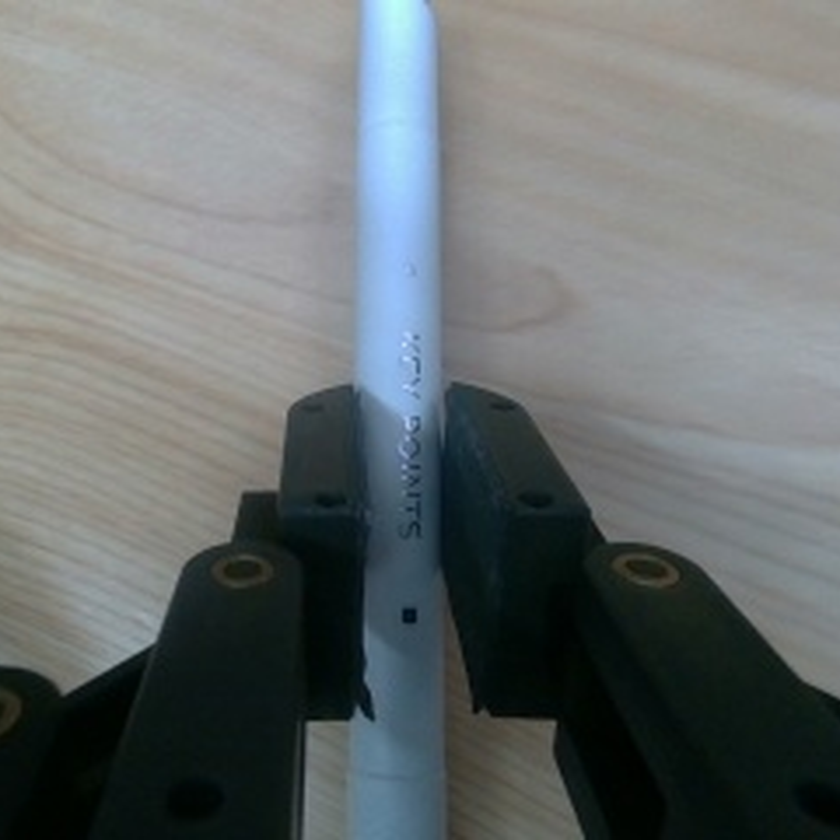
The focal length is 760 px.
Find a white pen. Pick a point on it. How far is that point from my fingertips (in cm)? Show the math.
Where the fingertips would meet: pixel (384, 463), depth ≈ 11.2 cm
White pen: pixel (397, 264), depth ≈ 9.9 cm
Ahead = object depth - fingertip depth = 9.9 - 11.2 = -1.3 cm
Right of the fingertips ≈ 0.1 cm
Down from the fingertips ≈ -2.7 cm
Straight-line distance = sqrt(ahead^2 + right^2 + down^2) = sqrt((-1.3)^2 + 0.1^2 + (-2.7)^2) = 3.0 cm
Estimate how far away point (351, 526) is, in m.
0.075
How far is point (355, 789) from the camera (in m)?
0.089
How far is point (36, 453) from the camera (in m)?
0.130
